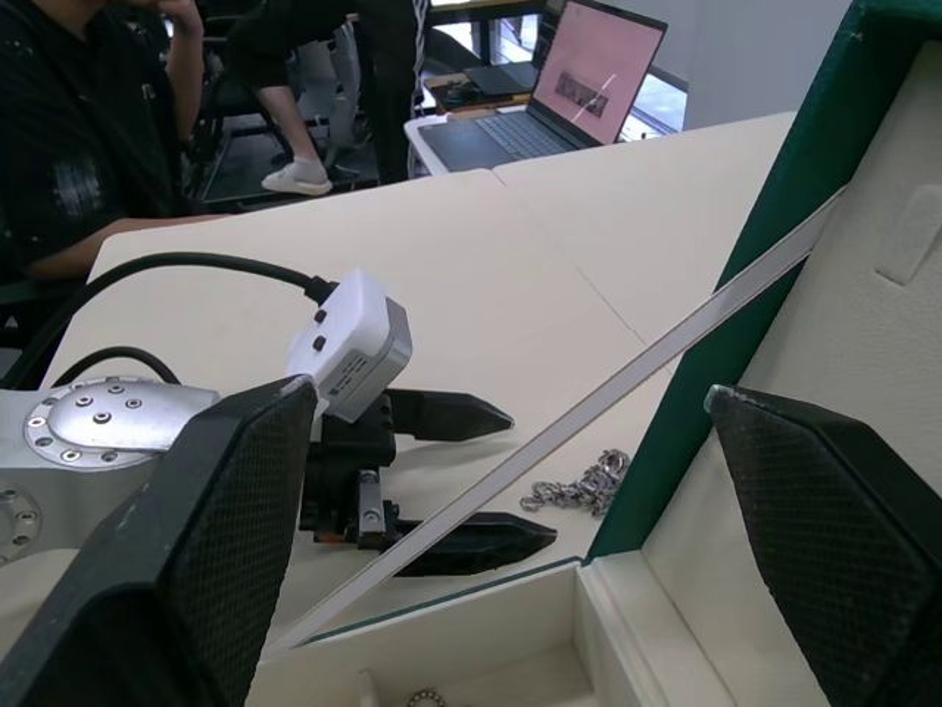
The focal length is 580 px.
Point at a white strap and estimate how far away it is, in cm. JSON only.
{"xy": [792, 249], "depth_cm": 14.1}
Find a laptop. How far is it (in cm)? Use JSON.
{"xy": [604, 50], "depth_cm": 98.2}
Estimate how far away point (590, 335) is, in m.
0.389
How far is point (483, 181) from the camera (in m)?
0.617
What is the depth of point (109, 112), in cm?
84.0
